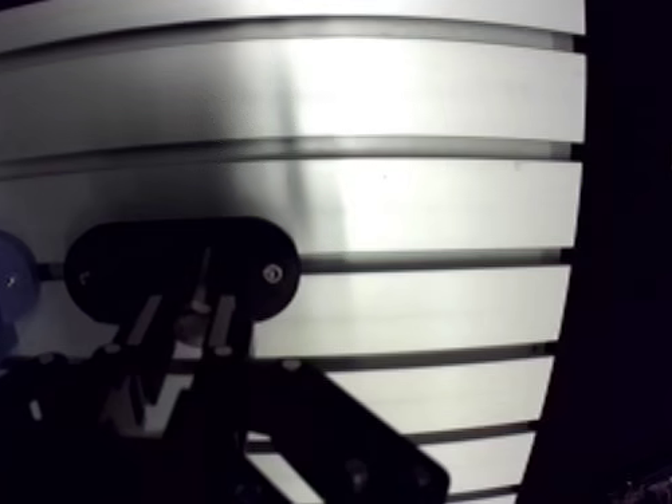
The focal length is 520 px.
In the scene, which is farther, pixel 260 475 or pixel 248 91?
pixel 248 91

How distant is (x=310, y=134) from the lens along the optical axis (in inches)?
8.01

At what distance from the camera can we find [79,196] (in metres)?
0.202

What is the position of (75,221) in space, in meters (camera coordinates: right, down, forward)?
(-0.114, -0.014, 0.205)

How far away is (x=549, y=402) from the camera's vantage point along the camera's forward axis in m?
0.279

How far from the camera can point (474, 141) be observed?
216 mm

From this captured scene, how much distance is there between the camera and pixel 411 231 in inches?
8.65

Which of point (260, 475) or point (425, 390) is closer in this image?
point (260, 475)

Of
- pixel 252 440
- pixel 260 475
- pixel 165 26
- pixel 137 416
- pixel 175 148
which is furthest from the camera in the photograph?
pixel 252 440

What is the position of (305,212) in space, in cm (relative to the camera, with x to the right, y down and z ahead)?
(-1.3, -1.6, 21.4)

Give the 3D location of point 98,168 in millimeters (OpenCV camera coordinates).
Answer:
(-101, -37, 203)

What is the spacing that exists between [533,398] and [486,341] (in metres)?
0.051

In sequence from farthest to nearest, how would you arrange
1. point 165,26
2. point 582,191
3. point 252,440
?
point 252,440, point 582,191, point 165,26

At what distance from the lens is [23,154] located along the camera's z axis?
19.3 cm

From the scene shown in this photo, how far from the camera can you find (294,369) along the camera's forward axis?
12.7 cm

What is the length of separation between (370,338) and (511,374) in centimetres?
8.0

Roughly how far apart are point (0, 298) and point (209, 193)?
0.114 metres

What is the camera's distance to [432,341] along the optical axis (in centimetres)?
23.8

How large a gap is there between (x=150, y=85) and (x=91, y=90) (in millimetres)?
26

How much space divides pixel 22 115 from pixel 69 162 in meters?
0.031

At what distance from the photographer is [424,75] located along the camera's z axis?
20.0 centimetres

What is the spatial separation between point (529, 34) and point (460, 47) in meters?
0.038

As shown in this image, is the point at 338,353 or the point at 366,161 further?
the point at 338,353
